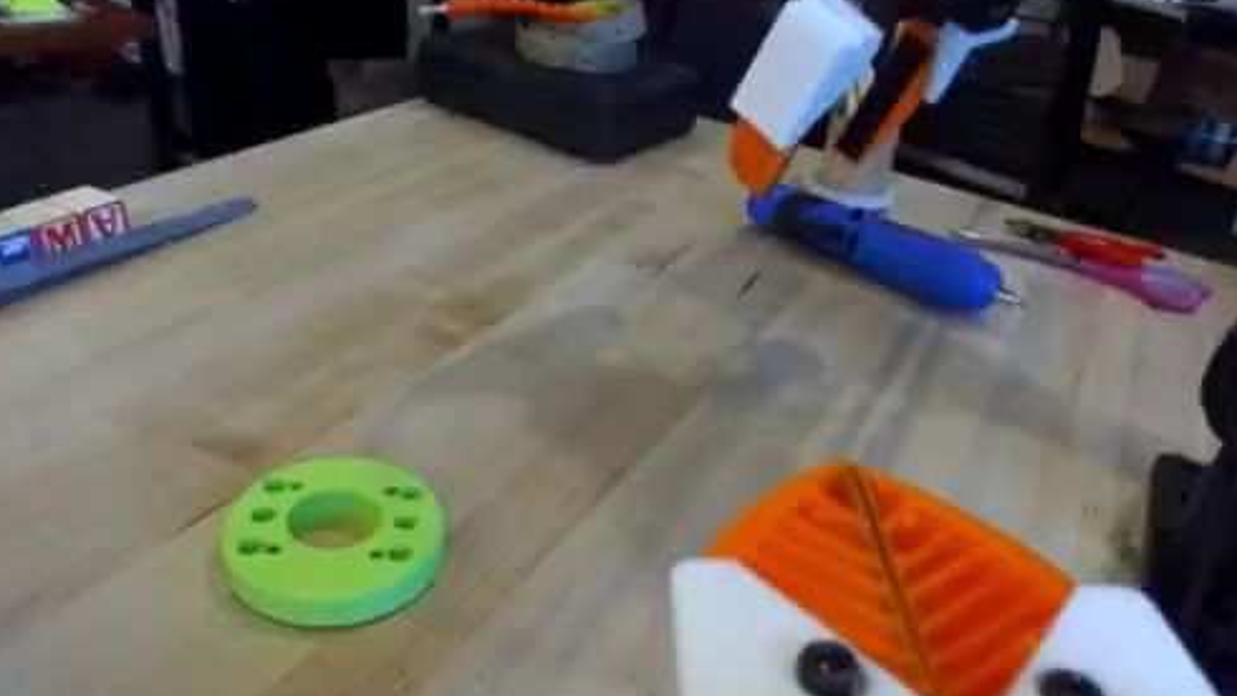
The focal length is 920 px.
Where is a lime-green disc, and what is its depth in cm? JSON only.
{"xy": [337, 523], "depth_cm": 40.2}
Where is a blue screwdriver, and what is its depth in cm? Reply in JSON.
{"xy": [920, 263], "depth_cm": 65.5}
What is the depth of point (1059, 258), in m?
0.769
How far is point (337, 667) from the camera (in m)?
0.346
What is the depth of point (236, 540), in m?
0.366
